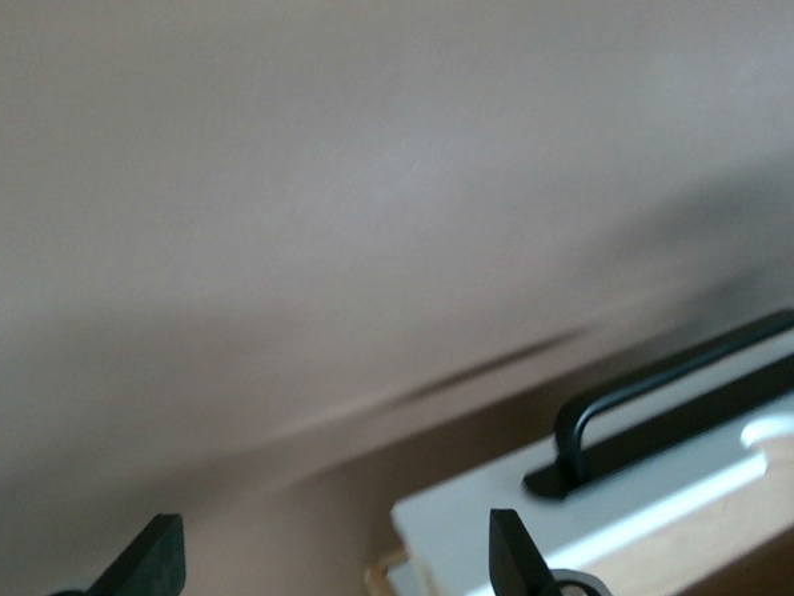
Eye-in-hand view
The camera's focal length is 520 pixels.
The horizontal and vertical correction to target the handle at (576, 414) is 4.0 inches right and 0.7 inches up.
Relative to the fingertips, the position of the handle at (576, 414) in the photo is higher.
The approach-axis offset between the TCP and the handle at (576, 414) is 2.7 inches.
